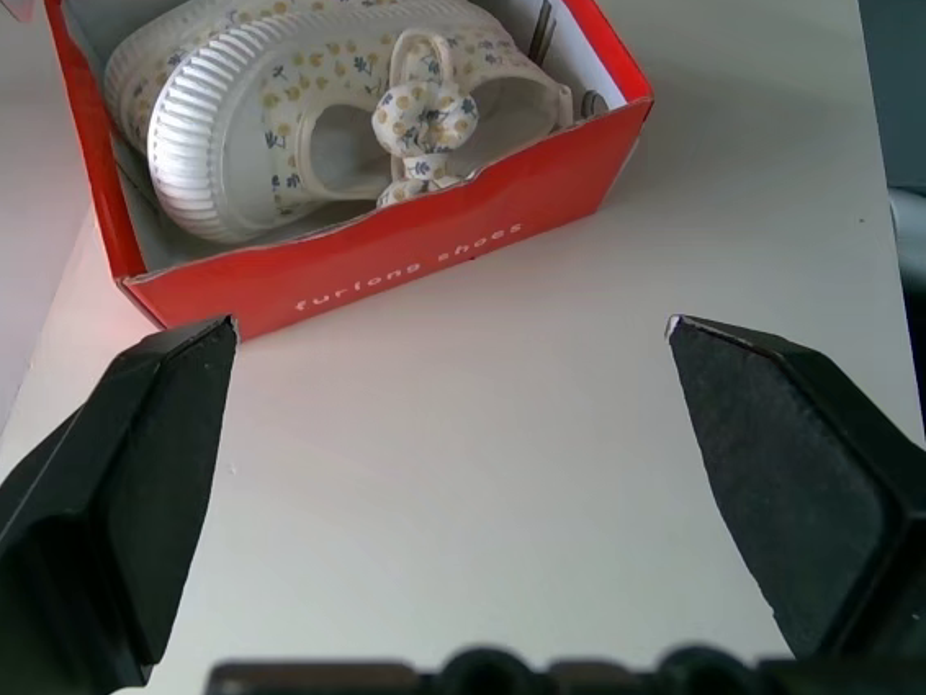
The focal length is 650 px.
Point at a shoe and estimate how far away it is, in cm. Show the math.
Pixel: (274, 118)
Endpoints: (150, 158), (526, 58)
Apparent size = √((526 - 150)² + (158 - 58)²) = 389 px
Actual size ≈ 14.2 cm
Depth = focal length × actual size / apparent size = 650 × 14.2 / 389 = 23.7 cm
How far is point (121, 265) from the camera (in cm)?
19.6
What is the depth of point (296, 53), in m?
0.219
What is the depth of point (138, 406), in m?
0.068
